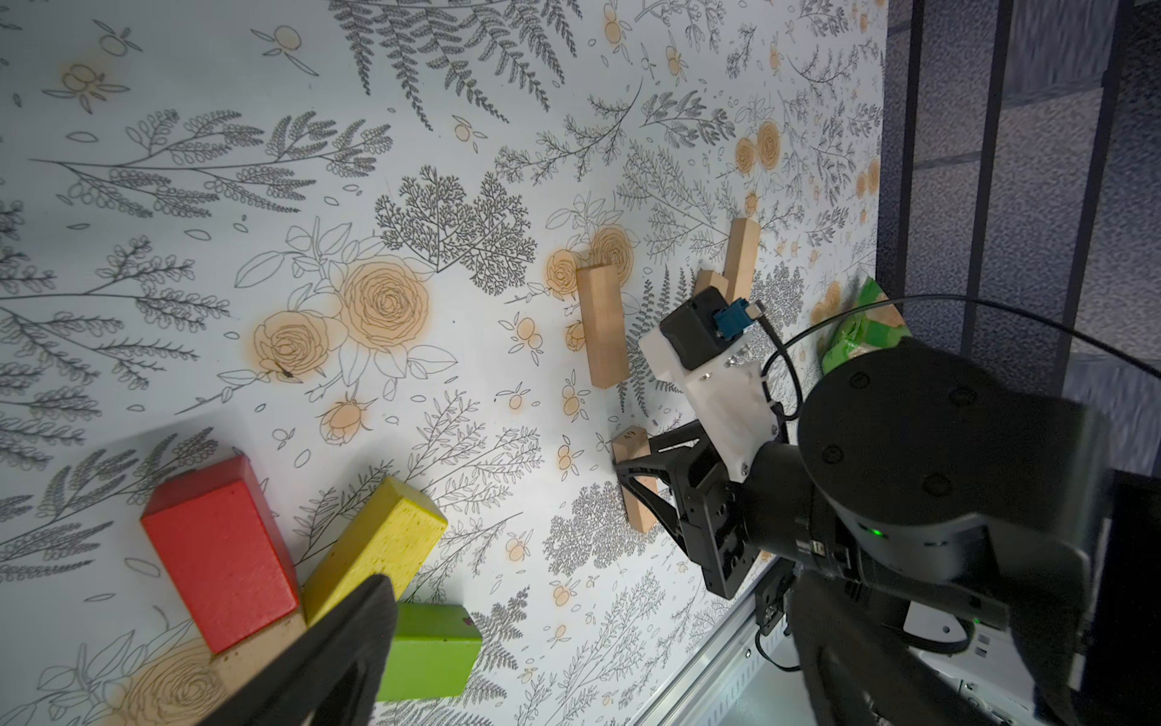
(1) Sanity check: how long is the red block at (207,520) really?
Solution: ~6.3 centimetres
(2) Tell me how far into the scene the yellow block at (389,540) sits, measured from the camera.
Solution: ~18.4 centimetres
